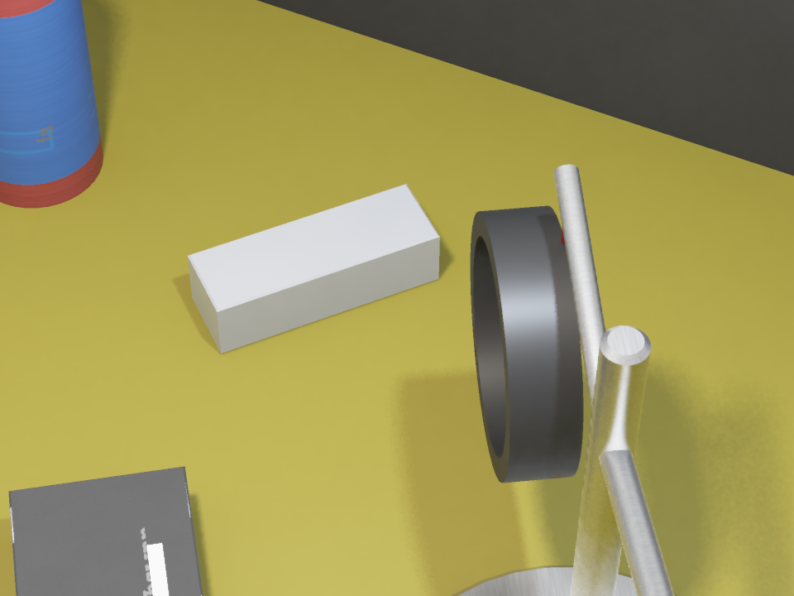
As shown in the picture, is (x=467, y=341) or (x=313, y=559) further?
(x=467, y=341)

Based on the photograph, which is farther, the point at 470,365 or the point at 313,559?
the point at 470,365

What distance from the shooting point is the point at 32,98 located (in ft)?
2.94

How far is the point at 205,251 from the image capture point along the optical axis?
89.0cm

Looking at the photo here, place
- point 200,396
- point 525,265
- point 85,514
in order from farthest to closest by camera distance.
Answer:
point 200,396
point 85,514
point 525,265

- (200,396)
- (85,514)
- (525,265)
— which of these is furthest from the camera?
(200,396)

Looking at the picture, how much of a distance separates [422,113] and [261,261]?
0.14 meters

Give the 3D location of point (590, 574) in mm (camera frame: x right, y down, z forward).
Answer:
(61, 87, 672)

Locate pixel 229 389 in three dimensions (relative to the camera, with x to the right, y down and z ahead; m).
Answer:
(-0.069, 0.038, 0.879)

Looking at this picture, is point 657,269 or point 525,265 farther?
point 657,269

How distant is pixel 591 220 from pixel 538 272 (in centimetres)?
25.5

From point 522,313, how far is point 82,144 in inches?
12.30

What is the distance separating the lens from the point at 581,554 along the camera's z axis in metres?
0.67

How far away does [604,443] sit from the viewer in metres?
0.62

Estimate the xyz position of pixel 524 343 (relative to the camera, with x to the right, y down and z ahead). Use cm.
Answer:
(4.1, 1.5, 68.4)

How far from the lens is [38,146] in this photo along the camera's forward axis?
91.7 centimetres

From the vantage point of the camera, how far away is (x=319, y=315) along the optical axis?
900 millimetres

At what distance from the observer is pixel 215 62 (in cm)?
100.5

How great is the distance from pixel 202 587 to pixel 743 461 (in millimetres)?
221

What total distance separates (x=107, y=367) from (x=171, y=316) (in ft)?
0.12

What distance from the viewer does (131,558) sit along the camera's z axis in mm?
792

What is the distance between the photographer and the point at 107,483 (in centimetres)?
81.4

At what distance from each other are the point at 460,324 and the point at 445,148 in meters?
0.10
